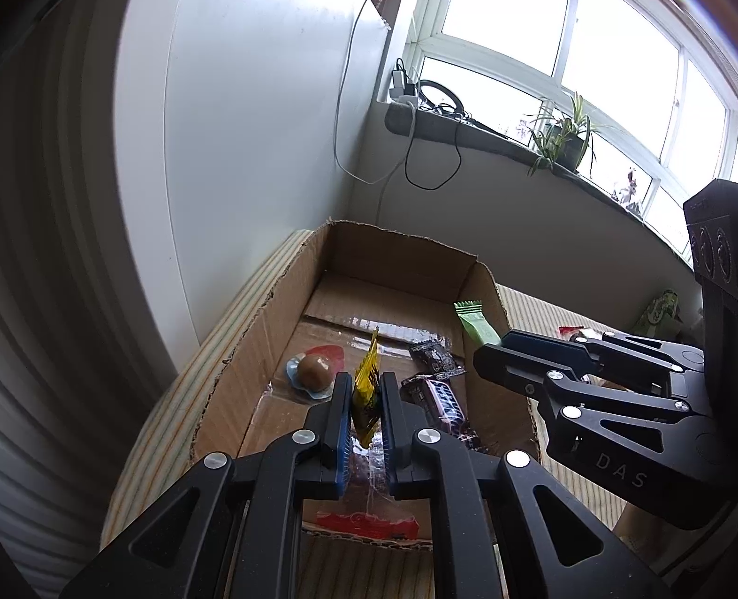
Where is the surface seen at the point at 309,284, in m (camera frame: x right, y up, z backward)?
(-0.054, 0.014, -0.260)

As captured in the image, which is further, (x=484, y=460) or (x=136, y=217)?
(x=136, y=217)

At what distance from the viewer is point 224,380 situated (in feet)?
0.405

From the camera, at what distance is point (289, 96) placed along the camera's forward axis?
0.229m

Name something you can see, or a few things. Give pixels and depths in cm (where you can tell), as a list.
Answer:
- green packet [475, 320]: 15.7 cm
- open cardboard box [258, 332]: 16.2 cm
- yellow packet [365, 393]: 10.6 cm
- red-edged wrapped snack [572, 331]

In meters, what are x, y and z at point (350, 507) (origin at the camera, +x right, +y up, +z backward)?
(-0.009, -0.105, -0.118)

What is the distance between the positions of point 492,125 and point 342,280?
4.355 ft

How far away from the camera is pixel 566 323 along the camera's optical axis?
343mm

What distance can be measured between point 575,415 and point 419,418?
54 millimetres

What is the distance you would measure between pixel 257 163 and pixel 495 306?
24.6 cm

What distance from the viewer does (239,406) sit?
143 mm

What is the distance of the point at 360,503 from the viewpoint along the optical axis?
0.388 ft

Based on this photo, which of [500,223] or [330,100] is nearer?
[330,100]

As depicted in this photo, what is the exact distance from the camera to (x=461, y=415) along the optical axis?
0.570 feet

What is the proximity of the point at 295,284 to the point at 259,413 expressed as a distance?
10.1 centimetres

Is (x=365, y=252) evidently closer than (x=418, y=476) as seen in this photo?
No

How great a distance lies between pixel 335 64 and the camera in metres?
0.296

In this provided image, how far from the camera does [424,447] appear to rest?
0.238 feet
